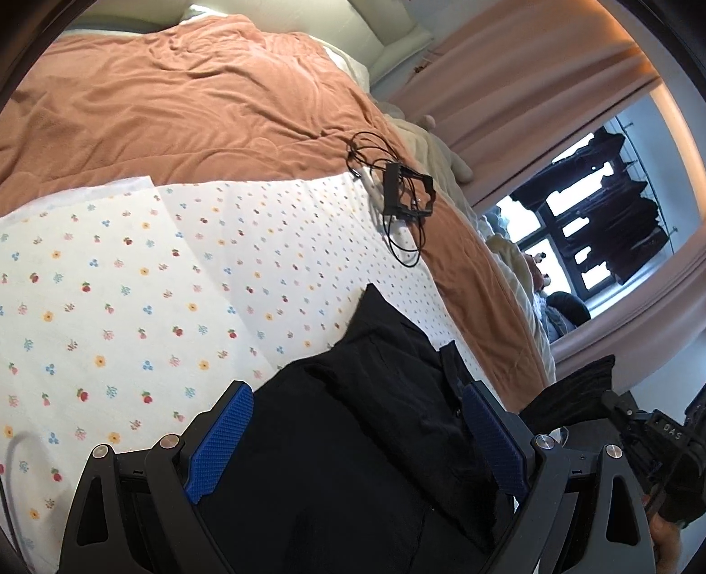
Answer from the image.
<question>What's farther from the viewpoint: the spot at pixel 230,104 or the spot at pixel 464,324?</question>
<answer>It would be the spot at pixel 464,324.</answer>
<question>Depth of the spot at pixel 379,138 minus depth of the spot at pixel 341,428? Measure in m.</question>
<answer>My estimate is 0.375m.</answer>
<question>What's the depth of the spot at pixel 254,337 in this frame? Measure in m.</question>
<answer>The depth is 0.211m.</answer>
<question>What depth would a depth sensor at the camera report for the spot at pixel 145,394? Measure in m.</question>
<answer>It's 0.121m away.</answer>
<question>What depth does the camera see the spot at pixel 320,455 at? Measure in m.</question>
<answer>I'd estimate 0.183m.</answer>
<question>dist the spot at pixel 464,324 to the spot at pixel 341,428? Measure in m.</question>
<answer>That's roughly 0.527m.</answer>
